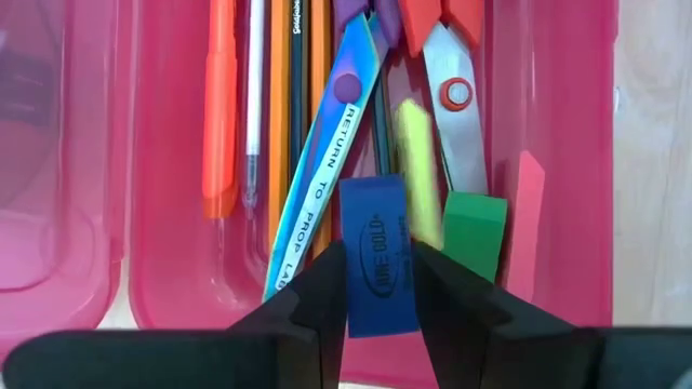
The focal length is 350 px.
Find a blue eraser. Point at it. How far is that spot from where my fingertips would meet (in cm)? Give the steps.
Where the fingertips would meet: at (381, 258), depth ≈ 11.0 cm
Blue eraser: at (377, 256), depth ≈ 9.9 cm
Forward = object depth − fingertip depth = 9.9 − 11.0 = -1.1 cm
Right of the fingertips ≈ -0.2 cm
Down from the fingertips ≈ -0.2 cm
Distance = √(forward² + right² + down²) = √((-1.1)² + (-0.2)² + (-0.2)²) = 1.1 cm
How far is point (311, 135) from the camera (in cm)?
12.7
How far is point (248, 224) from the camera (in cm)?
13.9
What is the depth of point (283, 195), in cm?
13.4
